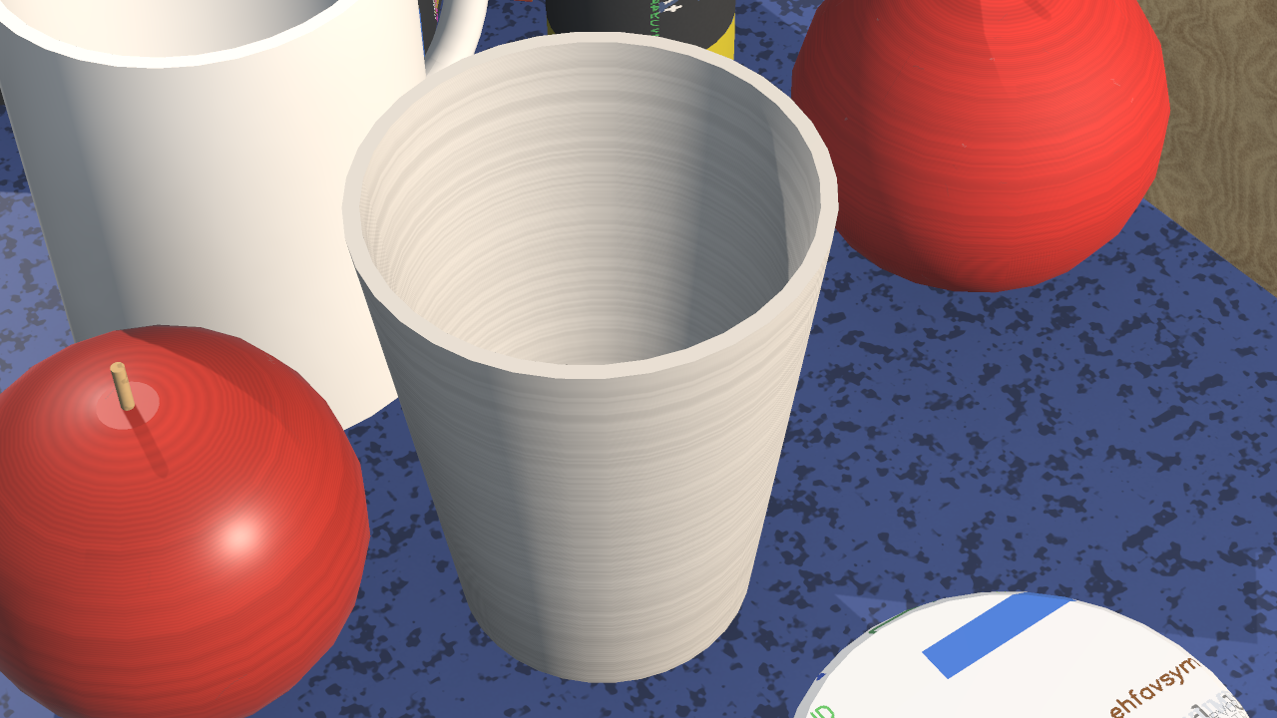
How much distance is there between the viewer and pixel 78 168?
447 millimetres

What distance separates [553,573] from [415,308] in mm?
56

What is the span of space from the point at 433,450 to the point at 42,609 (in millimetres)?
73

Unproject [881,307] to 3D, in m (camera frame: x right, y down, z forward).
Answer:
(0.055, -0.012, 0.527)

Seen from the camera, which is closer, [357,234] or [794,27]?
[357,234]

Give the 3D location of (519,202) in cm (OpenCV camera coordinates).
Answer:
(-2.3, -3.0, 44.9)

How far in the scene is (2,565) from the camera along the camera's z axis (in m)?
0.41

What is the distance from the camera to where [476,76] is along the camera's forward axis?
426 millimetres

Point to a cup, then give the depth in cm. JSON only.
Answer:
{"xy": [596, 264], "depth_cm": 46.3}

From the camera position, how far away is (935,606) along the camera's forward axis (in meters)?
0.35

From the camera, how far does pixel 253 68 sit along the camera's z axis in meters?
0.43

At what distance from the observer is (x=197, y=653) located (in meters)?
0.41

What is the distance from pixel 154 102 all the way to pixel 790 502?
6.15 inches

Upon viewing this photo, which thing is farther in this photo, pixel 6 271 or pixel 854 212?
pixel 6 271

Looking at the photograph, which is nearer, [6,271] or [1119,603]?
[1119,603]

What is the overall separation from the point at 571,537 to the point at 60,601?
0.294 ft

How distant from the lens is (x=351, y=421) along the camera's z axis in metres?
0.51

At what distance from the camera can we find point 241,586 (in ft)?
1.35
